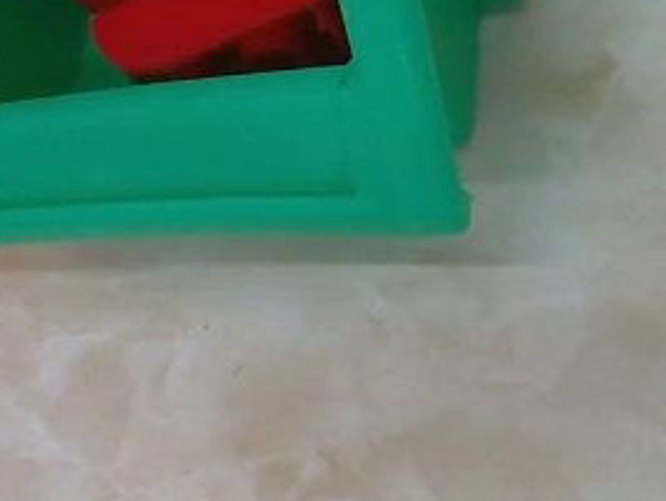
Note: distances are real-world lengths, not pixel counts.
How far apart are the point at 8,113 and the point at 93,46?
0.199 feet

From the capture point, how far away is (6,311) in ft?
0.76

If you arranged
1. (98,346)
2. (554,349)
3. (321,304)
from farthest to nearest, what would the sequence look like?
1. (98,346)
2. (321,304)
3. (554,349)

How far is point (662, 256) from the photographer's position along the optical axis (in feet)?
0.54

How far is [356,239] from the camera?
0.19 m

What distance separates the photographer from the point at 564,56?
0.18 metres

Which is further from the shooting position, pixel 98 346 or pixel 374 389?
pixel 98 346

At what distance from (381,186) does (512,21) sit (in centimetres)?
5.8

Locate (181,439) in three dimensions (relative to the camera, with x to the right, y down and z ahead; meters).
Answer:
(-0.031, 0.038, 0.198)

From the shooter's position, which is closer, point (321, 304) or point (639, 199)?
point (639, 199)

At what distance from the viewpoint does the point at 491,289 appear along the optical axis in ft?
0.58

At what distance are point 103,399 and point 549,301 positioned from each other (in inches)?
3.83

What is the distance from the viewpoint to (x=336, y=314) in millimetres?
190

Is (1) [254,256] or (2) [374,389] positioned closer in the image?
(2) [374,389]

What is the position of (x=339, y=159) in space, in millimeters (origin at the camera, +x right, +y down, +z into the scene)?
(1, -14, 154)

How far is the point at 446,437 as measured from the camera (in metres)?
0.17

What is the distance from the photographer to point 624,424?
0.16m

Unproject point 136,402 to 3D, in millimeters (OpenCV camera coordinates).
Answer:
(-42, 32, 206)

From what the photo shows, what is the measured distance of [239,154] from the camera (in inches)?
6.40

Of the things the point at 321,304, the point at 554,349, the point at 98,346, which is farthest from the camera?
the point at 98,346

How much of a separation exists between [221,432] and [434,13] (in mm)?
90

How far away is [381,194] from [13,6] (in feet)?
0.36
